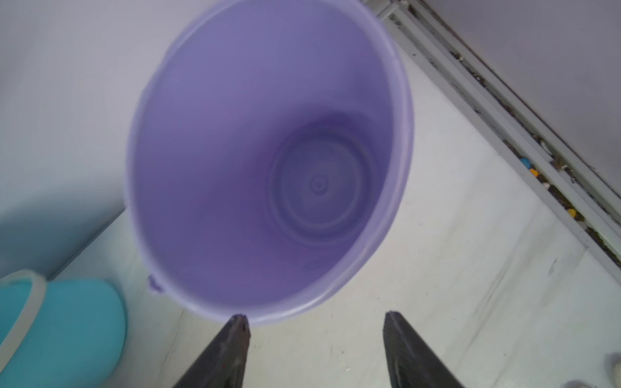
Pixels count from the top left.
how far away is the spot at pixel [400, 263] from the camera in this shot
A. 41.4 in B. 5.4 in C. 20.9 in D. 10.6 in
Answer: D.
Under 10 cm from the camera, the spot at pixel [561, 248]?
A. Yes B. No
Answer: B.
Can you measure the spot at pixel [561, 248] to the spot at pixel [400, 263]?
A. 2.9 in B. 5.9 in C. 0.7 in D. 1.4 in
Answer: B.
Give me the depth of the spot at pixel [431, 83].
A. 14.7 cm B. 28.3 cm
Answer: B.
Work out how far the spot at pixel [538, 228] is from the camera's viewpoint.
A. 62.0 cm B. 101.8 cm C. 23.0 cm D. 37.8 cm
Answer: C.
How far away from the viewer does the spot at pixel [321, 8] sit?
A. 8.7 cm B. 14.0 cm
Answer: B.
